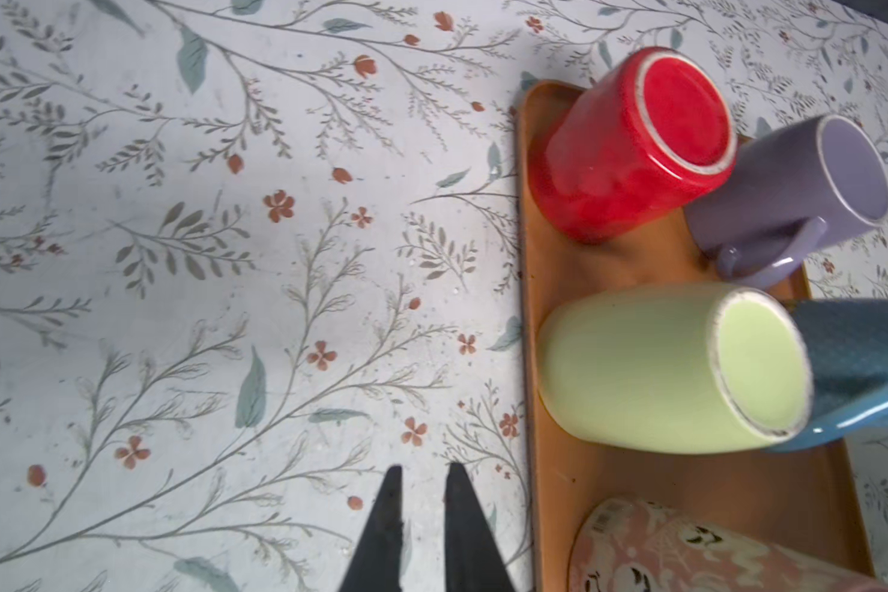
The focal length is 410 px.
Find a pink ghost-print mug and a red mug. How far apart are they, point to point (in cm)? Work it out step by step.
Pink ghost-print mug: pixel (654, 562), depth ≈ 18.4 cm
Red mug: pixel (637, 152), depth ≈ 20.6 cm
Gap across the image ≈ 18.0 cm
Depth gap = 20.6 - 18.4 = 2.2 cm
Straight-line distance = √(gap across the image² + depth gap²) = √(18.0² + 2.2²) = 18.1 cm
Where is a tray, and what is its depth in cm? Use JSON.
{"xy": [782, 498], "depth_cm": 28.4}
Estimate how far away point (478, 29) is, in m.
0.300
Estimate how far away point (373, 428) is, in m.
0.210
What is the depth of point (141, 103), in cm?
21.0
